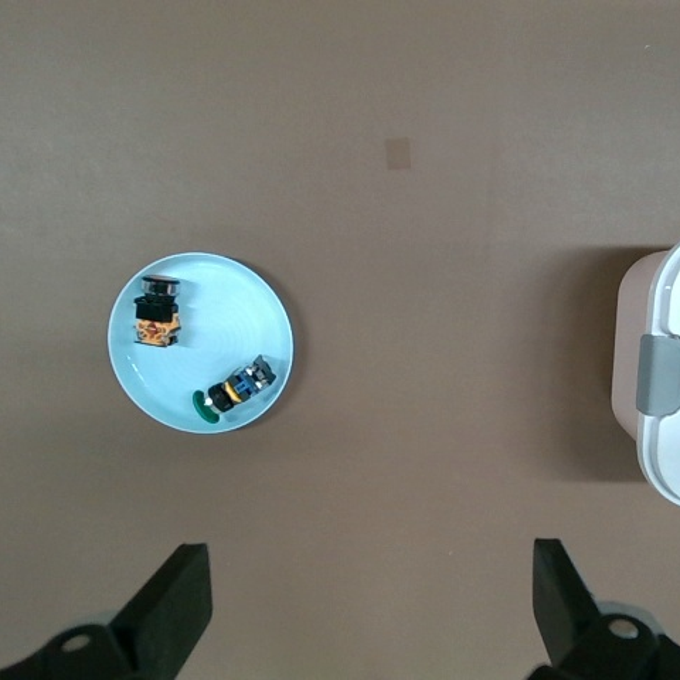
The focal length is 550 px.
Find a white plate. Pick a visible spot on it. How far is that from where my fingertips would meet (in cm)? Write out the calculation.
Where the fingertips would meet: pixel (375, 553), depth: about 16.4 cm
White plate: pixel (233, 318), depth: about 56.5 cm
Forward = object depth - fingertip depth = 56.5 - 16.4 = 40.1 cm
Right of the fingertips: about -17.2 cm
Down from the fingertips: about -9.1 cm
Distance = sqrt(forward^2 + right^2 + down^2) = sqrt(40.1^2 + (-17.2)^2 + (-9.1)^2) = 44.6 cm
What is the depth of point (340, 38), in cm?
52.1
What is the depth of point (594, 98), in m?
0.537
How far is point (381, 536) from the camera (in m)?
0.616
